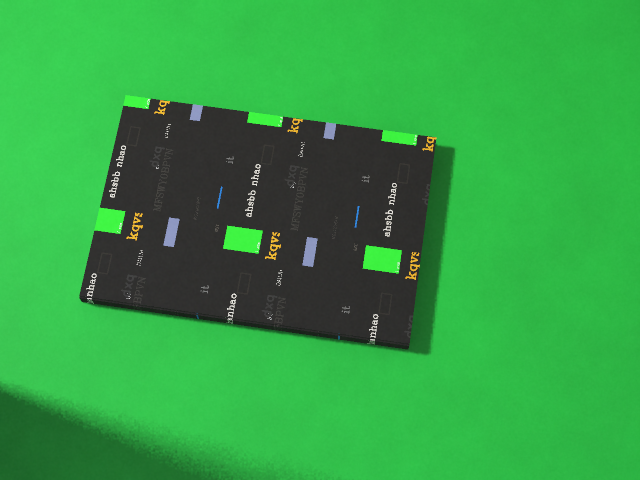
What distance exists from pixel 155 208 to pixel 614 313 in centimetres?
28.3

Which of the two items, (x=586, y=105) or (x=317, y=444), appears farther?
(x=586, y=105)

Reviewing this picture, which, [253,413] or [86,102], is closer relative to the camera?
[253,413]

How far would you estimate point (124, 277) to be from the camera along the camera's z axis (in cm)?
71.1

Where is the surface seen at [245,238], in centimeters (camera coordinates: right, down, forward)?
(-4.5, -0.1, 71.9)

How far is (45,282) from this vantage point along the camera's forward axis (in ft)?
2.360

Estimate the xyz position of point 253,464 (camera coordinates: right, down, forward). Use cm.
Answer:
(-3.8, 12.8, 68.1)

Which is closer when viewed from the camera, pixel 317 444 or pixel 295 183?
pixel 317 444

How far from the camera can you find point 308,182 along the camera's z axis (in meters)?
0.731

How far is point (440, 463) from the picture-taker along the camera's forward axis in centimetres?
68.1

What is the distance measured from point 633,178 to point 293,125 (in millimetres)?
214

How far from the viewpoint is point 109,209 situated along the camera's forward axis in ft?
2.381

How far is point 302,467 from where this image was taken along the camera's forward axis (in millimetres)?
681

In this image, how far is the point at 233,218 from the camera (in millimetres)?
723

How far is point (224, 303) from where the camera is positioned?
0.705 metres

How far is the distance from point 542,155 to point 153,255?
0.817ft

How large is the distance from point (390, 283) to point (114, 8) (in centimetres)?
26.2

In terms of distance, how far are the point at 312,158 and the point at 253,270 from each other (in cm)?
8.1

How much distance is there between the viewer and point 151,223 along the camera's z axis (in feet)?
2.370

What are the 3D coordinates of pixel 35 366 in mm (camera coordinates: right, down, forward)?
(-167, 74, 702)

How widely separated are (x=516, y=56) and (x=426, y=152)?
0.311 ft
